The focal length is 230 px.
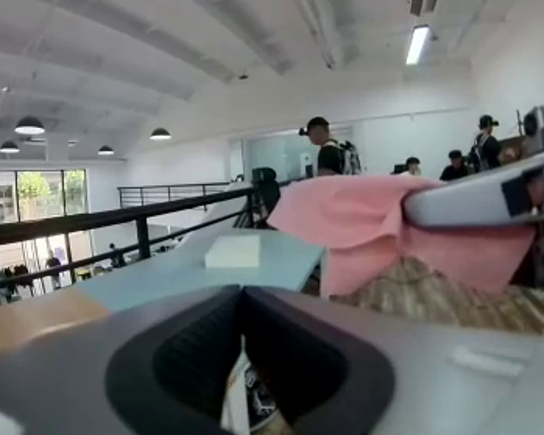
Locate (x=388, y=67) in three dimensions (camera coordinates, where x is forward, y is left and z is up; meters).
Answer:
(4.310, -2.682, 3.119)

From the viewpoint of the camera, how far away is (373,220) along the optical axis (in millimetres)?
160

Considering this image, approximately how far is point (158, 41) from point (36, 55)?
2401mm

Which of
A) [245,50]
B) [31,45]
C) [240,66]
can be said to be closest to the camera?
[31,45]

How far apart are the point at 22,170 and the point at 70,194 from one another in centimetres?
171.3

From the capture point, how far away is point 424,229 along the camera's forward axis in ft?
0.474

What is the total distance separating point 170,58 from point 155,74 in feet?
3.007

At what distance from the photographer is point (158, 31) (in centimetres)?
310.4

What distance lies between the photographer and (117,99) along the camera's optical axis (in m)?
5.177

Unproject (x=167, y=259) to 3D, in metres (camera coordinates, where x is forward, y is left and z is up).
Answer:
(1.203, 0.550, -0.242)

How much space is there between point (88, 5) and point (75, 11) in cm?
22.8

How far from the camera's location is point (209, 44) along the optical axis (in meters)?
3.862

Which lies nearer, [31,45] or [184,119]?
[31,45]

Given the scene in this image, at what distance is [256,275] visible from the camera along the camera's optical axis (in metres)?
1.009

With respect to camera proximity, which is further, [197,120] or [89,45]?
[197,120]

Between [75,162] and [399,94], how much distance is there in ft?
29.634

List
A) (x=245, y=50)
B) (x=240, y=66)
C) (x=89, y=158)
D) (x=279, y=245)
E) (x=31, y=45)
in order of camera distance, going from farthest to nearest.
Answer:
(x=89, y=158), (x=240, y=66), (x=245, y=50), (x=31, y=45), (x=279, y=245)

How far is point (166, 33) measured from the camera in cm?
320.4

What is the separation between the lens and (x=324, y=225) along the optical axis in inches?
6.80

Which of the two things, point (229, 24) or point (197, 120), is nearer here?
point (229, 24)

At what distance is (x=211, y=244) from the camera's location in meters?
1.459

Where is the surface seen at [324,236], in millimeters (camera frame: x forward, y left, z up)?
(173, -38, -14)

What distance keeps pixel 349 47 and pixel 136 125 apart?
6877 mm
